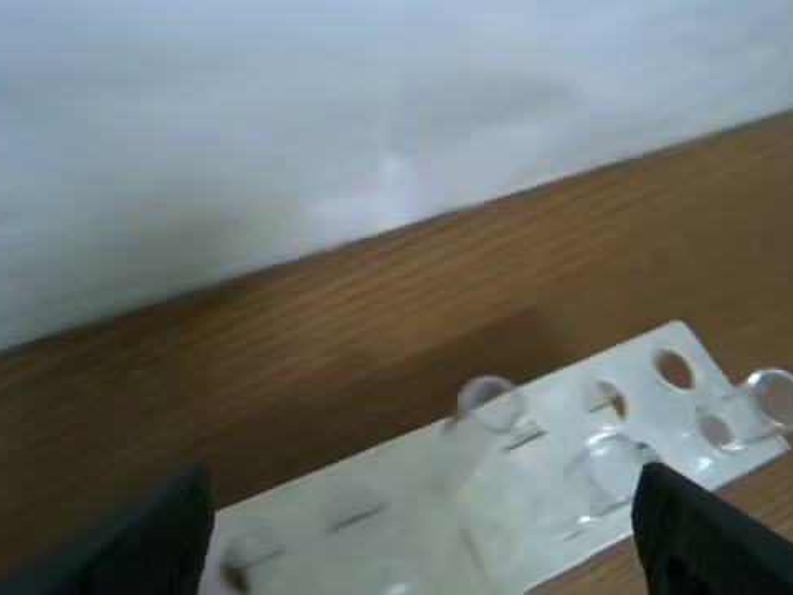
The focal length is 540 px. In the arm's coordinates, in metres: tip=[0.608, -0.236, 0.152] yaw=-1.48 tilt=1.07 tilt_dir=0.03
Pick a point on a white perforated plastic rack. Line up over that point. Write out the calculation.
White perforated plastic rack: at (473, 506)
Spot straight below the gripper: (404, 552)
Error right in the image ≈ 0.019 m
Error up in the image ≈ 0.014 m
Image right, in the arm's axes = (cos(yaw), sin(yaw)) = (cos(-1.48), sin(-1.48)) = (0.091, -0.996)
Image up, in the arm's axes = (-sin(yaw), cos(yaw)) = (0.996, 0.091)
Move = error right * image right + error up * image up = 0.019 * (0.091, -0.996) + 0.014 * (0.996, 0.091) = (0.016, -0.018) m
Target = tip + move = (0.608, -0.236) + (0.016, -0.018) = (0.624, -0.254) m
Length of the move = sqrt(0.016^2 + (-0.018)^2) = 0.024 m
Lined up before the move (within 0.02 m)? 0.024 >= 0.02, so no
